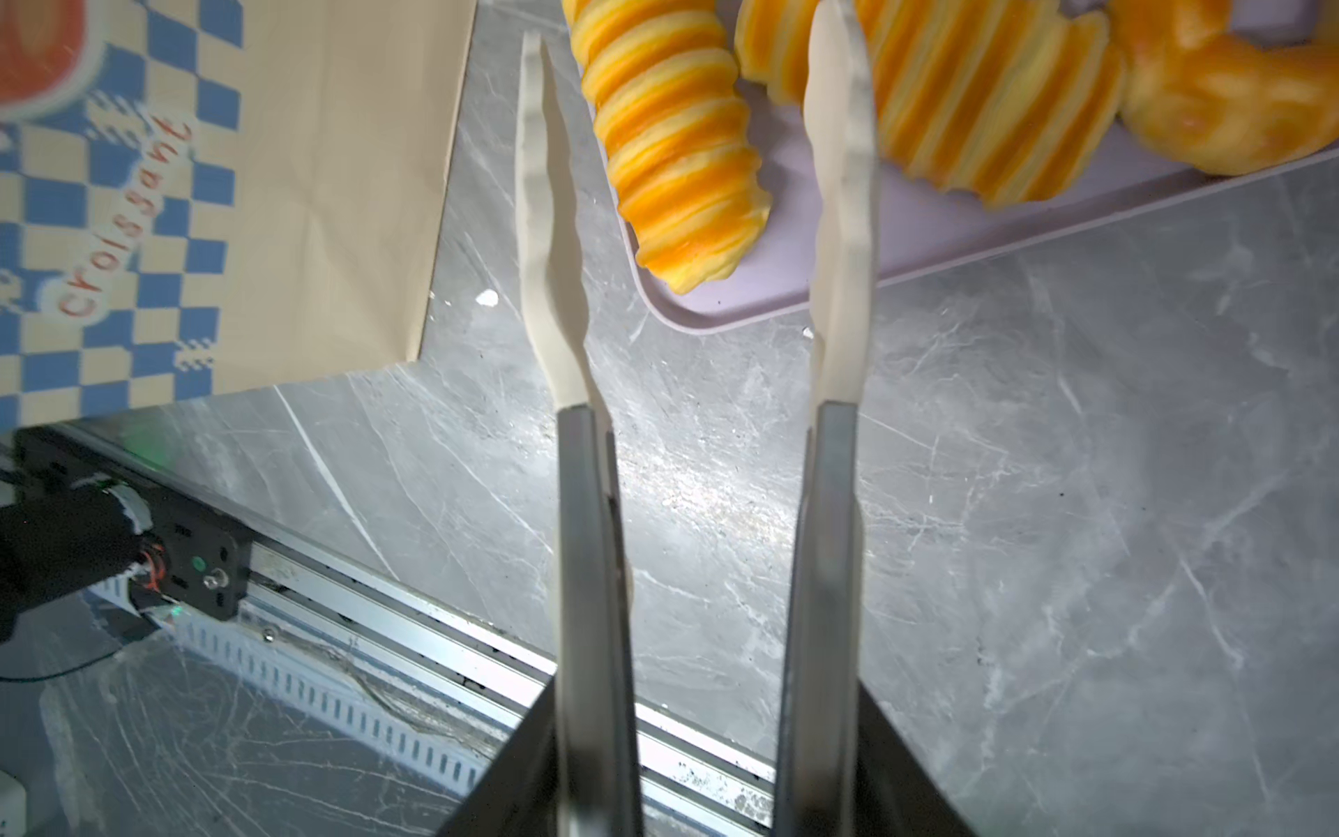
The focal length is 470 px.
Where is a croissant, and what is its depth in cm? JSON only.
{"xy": [648, 47], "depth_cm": 18.9}
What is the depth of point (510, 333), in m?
0.265
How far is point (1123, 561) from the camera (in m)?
0.226
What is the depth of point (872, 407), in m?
0.235
